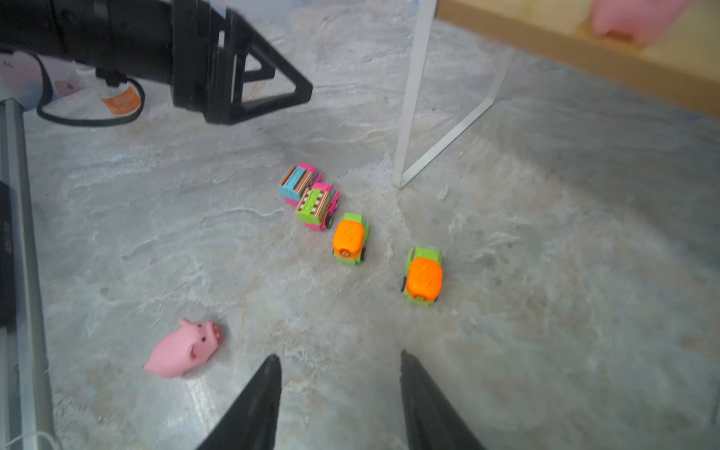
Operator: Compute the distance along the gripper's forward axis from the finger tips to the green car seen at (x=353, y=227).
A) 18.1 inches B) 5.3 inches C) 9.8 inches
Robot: B
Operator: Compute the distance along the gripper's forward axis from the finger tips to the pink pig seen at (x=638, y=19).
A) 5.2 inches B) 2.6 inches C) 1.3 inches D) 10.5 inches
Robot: B
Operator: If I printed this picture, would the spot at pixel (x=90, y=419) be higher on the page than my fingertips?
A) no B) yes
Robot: A
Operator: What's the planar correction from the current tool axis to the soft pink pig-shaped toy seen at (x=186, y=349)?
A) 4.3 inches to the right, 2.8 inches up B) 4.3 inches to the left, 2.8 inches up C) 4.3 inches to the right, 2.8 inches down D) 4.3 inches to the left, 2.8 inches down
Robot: D
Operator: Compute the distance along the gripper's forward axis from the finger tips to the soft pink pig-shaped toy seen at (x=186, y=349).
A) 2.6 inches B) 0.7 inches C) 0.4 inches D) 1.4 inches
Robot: A
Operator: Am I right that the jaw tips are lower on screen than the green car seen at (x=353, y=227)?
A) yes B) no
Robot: A
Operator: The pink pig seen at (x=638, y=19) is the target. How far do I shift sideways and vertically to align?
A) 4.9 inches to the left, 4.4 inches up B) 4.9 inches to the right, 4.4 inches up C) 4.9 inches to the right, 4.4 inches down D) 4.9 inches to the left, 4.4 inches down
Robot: B
